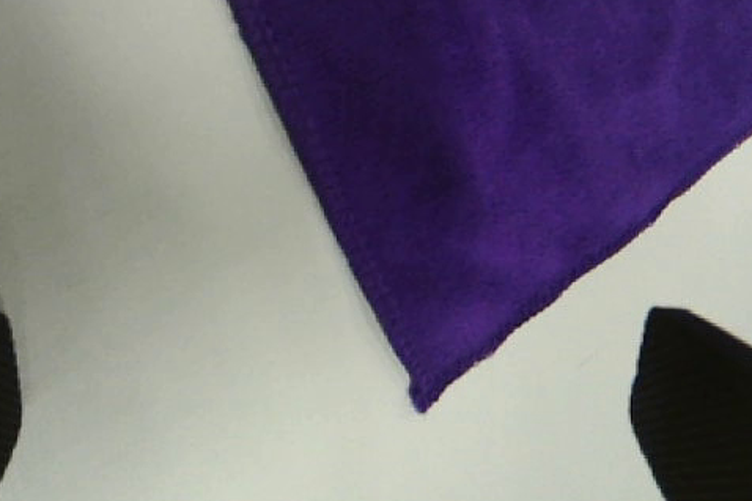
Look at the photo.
gripper approach distance the whole towel near (515, 27) (cm):
6.8
left or right from the jaws to the whole towel near (515, 27):
right
Vertical gripper aim correction toward the whole towel near (515, 27) (wrist cam):
up
